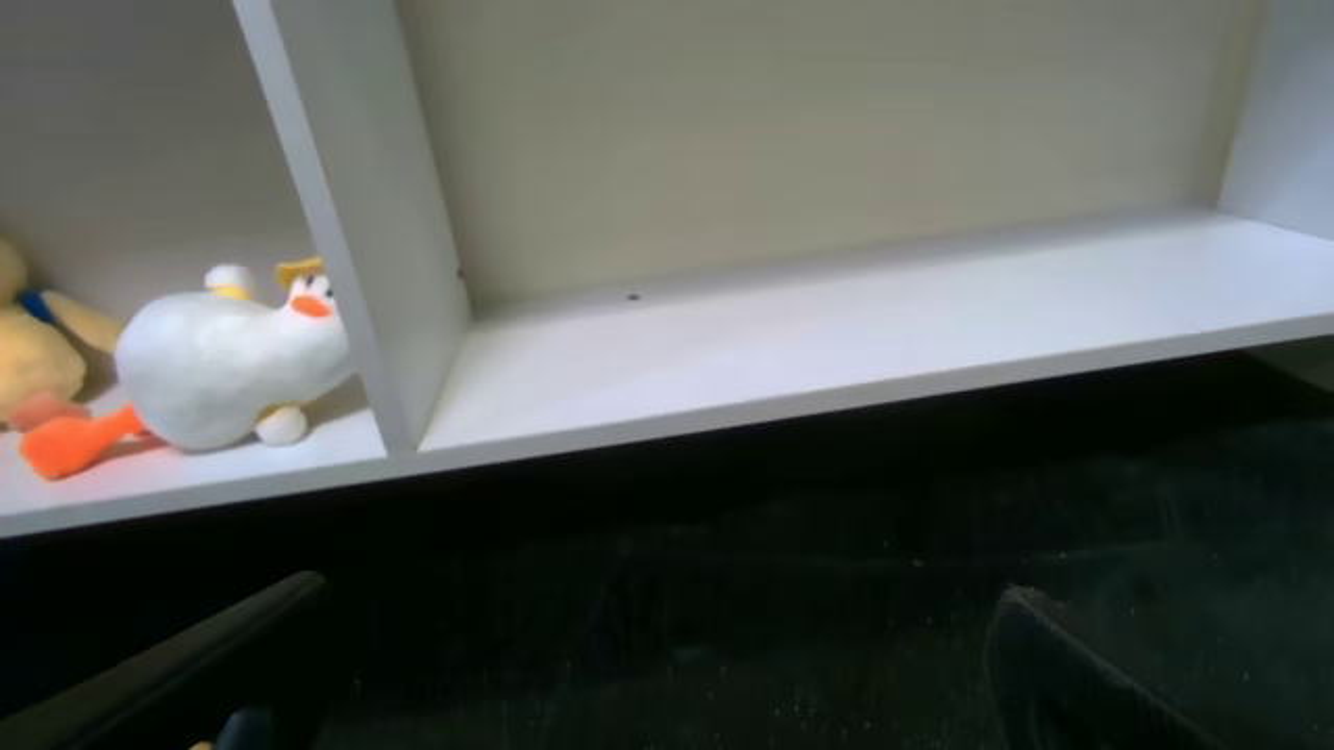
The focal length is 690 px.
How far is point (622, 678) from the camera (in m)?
0.298
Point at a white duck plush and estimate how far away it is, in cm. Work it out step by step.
Position in the image: (224, 357)
Edge pixels: (169, 295), (192, 448)
Span in pixels = √((192 − 169)² + (448 − 295)²) = 155 px
Real span ≈ 7.0 cm
Depth = focal length × real span ÷ span in pixels = 690 × 7.0 ÷ 155 = 31.2 cm
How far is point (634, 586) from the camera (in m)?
0.345
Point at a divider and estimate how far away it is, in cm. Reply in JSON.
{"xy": [326, 42], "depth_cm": 26.4}
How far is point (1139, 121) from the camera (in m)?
0.442
